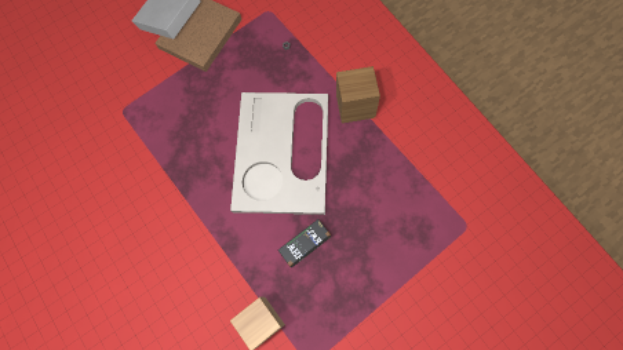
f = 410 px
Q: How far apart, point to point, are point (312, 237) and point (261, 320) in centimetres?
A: 11
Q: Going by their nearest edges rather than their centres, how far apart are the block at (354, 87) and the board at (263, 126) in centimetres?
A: 1
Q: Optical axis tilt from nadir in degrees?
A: 17
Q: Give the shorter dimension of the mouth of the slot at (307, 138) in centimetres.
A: 4
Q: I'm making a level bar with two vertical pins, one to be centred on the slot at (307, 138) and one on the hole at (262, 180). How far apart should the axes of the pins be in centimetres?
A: 8
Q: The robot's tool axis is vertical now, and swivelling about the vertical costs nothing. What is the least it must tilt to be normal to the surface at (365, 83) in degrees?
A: 0
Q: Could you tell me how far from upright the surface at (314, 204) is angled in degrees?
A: 89
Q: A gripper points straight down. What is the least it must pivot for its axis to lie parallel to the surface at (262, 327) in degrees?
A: 89
